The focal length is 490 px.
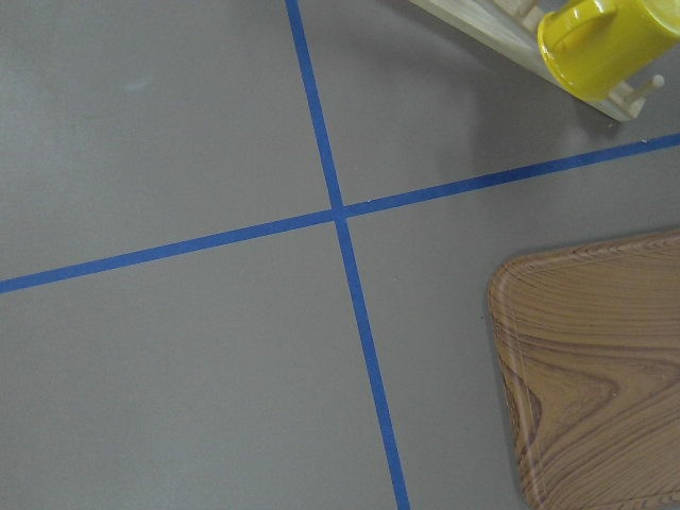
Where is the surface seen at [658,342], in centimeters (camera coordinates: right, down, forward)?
(25.3, 6.8, 39.1)

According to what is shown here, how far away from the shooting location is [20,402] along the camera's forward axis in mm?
406

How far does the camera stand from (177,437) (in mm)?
405

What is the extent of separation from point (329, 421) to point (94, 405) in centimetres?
19.5

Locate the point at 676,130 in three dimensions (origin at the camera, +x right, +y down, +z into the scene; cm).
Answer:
(28.4, -10.8, 41.5)

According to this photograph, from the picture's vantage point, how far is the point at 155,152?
413mm

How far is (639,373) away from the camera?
38.9 cm

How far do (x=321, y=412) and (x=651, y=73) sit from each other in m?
0.40

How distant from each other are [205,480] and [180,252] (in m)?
0.19

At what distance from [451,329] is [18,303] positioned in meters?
0.36

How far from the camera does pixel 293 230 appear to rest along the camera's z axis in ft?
1.35

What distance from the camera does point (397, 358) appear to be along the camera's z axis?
0.41m

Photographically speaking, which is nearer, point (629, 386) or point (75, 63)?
point (629, 386)

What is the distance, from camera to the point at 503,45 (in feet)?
1.31

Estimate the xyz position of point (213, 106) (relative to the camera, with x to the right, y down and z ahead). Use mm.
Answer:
(-107, -127, 415)

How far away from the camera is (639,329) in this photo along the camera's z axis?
39.1 cm

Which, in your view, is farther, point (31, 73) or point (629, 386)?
point (31, 73)

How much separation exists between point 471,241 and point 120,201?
29.4 cm

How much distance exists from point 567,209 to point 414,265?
136 mm

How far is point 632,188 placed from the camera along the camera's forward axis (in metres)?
0.41
